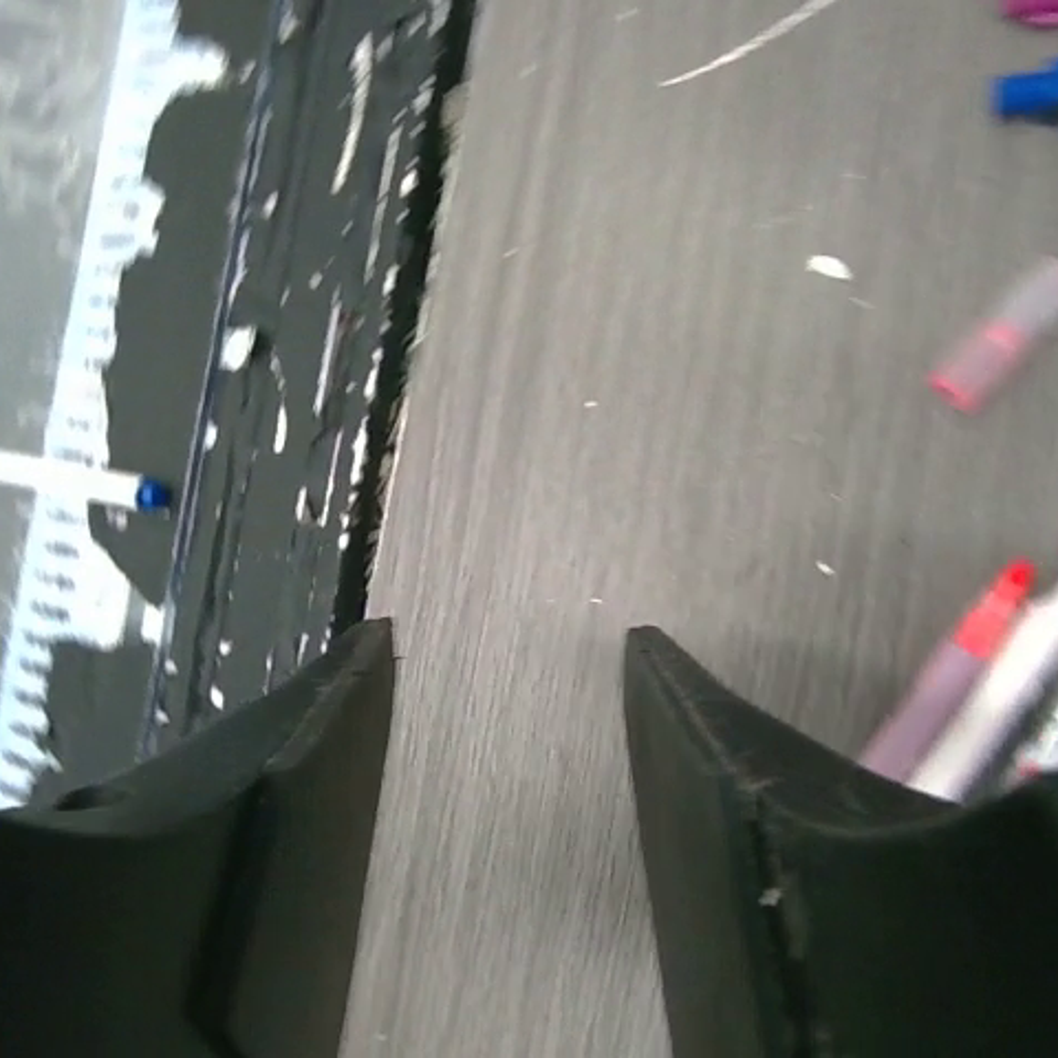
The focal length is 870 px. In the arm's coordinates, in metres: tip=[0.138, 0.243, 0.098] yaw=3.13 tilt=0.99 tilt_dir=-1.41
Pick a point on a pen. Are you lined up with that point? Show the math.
Pen: pixel (1048, 633)
Where the gripper would land if it went straight down: (598, 633)
Gap right in the picture ≈ 0.109 m
Gap up in the picture ≈ 0.000 m
Picture right, in the arm's axes = (cos(yaw), sin(yaw)) = (cos(3.13), sin(3.13)) = (-1.000, 0.012)
Picture up, in the arm's axes = (-sin(yaw), cos(yaw)) = (-0.012, -1.000)
Move = gap right × picture right + gap up × picture up = 0.109 × (-1.000, 0.012) + 0.000 × (-0.012, -1.000) = (-0.109, 0.001) m
Target = tip + move = (0.138, 0.243) + (-0.109, 0.001) = (0.029, 0.244) m
Distance to move = √((-0.109)² + 0.001²) = 0.109 m
Lined up (within 0.02 m)? 0.109 ≥ 0.02, so no
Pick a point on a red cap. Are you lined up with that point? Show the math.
Red cap: pixel (979, 633)
Where the gripper would land if it went straight down: (598, 633)
Gap right in the picture ≈ 0.094 m
Gap up in the picture ≈ 0.000 m
Picture right, in the arm's axes = (cos(yaw), sin(yaw)) = (cos(3.13), sin(3.13)) = (-1.000, 0.012)
Picture up, in the arm's axes = (-sin(yaw), cos(yaw)) = (-0.012, -1.000)
Move = gap right × picture right + gap up × picture up = 0.094 × (-1.000, 0.012) + 0.000 × (-0.012, -1.000) = (-0.094, 0.001) m
Target = tip + move = (0.138, 0.243) + (-0.094, 0.001) = (0.044, 0.244) m
Distance to move = √((-0.094)² + 0.001²) = 0.094 m
Lined up (within 0.02 m)? 0.094 ≥ 0.02, so no
